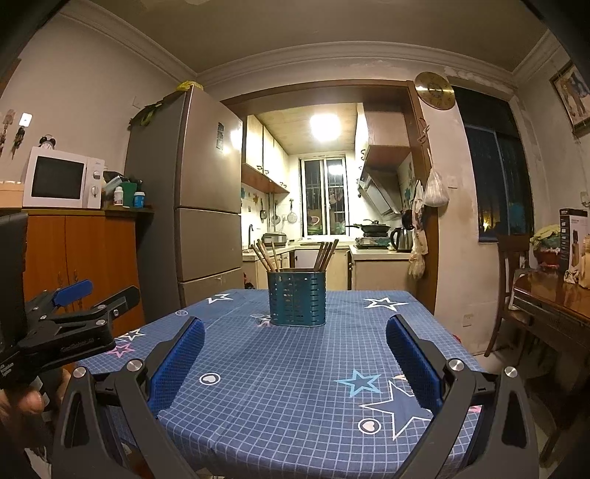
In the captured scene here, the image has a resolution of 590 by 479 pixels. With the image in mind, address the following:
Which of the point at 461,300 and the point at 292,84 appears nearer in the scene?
the point at 461,300

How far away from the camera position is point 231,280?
1.338m

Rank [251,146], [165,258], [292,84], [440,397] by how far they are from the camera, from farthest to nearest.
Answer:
[251,146]
[292,84]
[165,258]
[440,397]

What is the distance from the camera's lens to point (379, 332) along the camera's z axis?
0.474 m

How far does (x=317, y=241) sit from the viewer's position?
3.527m

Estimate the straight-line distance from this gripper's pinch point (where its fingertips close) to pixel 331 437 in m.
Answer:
0.190

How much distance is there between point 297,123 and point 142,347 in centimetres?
279.4

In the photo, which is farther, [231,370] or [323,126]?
[323,126]

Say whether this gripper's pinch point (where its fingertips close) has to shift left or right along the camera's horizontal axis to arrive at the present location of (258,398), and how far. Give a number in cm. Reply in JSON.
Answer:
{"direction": "left", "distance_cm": 5.2}

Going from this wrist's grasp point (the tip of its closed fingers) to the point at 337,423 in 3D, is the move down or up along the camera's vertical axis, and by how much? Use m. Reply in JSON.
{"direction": "down", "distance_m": 0.173}

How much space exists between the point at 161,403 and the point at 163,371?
0.046 ft

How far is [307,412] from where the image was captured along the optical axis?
0.240 metres

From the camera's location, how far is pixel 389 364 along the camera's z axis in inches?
13.22

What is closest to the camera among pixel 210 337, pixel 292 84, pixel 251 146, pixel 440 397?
pixel 440 397

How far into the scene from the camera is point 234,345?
44.8cm

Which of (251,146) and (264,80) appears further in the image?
(251,146)

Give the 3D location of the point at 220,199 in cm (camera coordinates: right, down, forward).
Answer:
(-42.2, -29.1, 123.1)

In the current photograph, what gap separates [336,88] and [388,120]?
514 mm

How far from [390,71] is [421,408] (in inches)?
79.20

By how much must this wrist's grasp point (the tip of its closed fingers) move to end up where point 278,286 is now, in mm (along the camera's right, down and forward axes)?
(-41, 51, 431)

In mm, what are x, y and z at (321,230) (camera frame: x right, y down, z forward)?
(451, -340, 3764)

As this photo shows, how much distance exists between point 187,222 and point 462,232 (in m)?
1.679

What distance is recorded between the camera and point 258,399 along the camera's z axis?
271mm

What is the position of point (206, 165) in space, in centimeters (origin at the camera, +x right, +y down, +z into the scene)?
(-46.7, -45.6, 108.7)

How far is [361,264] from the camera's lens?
1.688m

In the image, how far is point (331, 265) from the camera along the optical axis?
3.155 meters

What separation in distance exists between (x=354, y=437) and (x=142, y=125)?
1682mm
